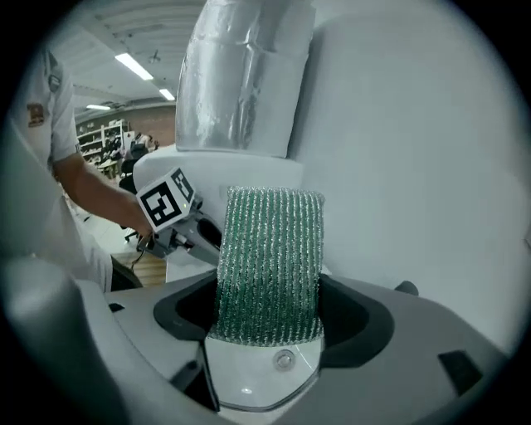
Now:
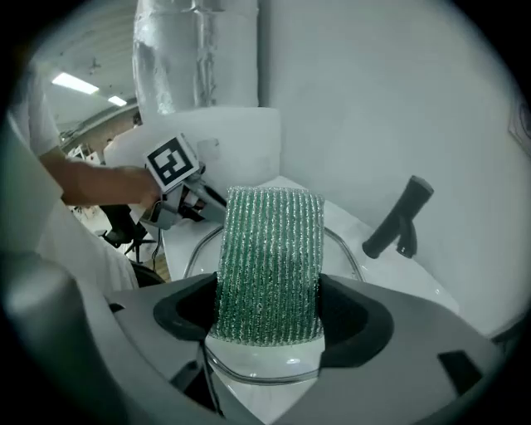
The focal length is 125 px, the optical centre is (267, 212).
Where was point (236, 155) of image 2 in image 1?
hidden
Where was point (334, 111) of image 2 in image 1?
[352, 184]
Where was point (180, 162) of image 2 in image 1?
moved
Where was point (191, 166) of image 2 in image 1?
moved
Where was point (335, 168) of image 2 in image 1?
[339, 238]
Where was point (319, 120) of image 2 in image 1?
[336, 188]
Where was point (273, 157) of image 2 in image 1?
hidden
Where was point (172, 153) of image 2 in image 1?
moved
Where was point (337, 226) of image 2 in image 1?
hidden
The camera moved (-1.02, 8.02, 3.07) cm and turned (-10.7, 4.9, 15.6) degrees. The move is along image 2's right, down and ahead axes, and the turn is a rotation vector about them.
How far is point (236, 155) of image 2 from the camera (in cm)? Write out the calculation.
In image 1: hidden, so can't triangulate
Depth by eye ~ 34.8 cm
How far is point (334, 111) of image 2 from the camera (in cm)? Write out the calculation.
In image 1: (352, 184)
Lens distortion: too large to triangulate
Depth by eye ~ 24.7 cm
